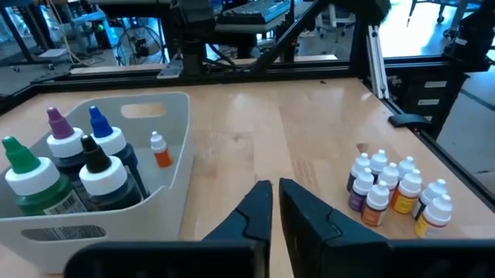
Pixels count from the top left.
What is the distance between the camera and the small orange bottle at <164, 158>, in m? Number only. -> 0.319
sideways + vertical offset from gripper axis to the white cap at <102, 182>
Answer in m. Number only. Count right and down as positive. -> (-0.110, 0.029)
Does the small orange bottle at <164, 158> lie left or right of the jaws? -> left
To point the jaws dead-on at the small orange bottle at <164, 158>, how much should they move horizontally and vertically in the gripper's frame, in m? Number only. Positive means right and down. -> (-0.119, 0.074)
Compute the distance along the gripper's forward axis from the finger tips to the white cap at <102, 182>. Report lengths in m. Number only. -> 0.053
